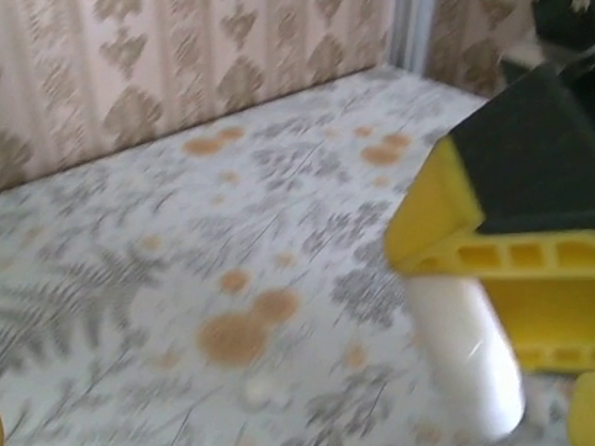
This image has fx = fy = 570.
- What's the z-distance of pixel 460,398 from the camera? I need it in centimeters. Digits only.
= 15.1
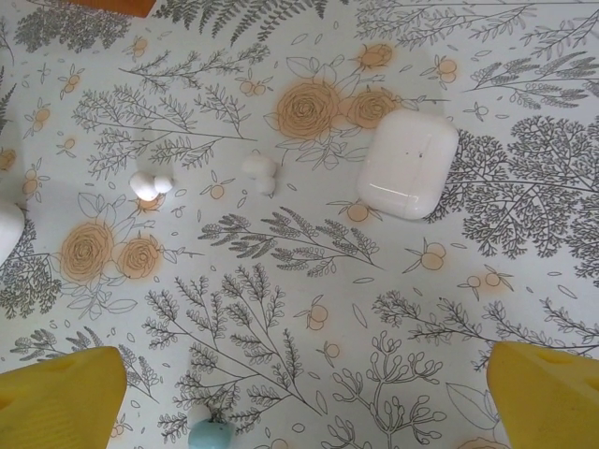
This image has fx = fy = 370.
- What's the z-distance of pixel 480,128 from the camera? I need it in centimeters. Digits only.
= 20.7
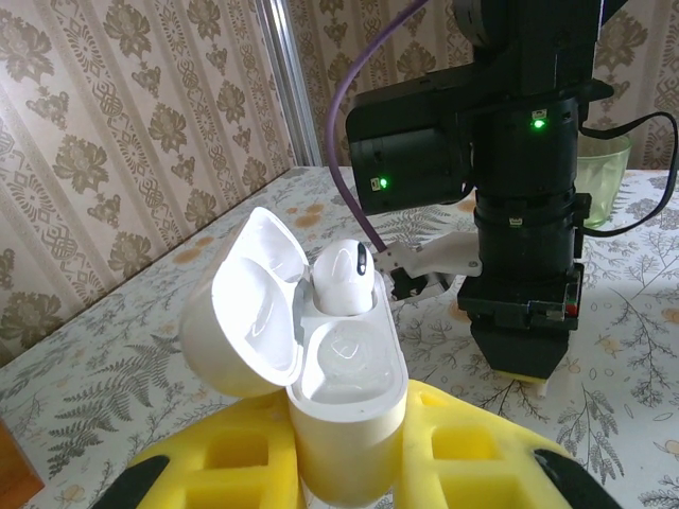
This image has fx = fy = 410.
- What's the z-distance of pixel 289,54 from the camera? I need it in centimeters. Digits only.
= 77.4
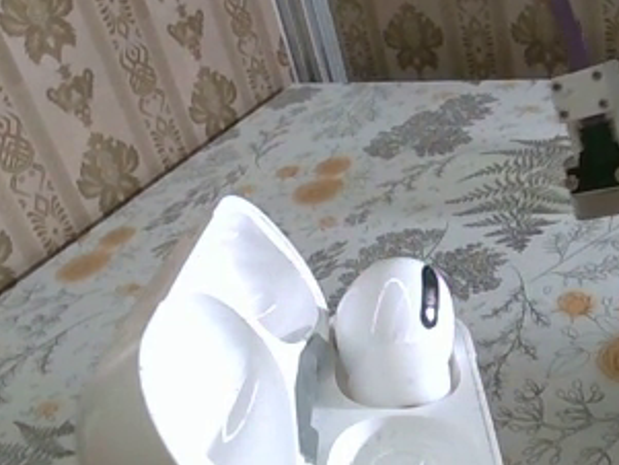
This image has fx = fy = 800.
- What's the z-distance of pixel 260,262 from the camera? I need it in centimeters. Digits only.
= 9.8
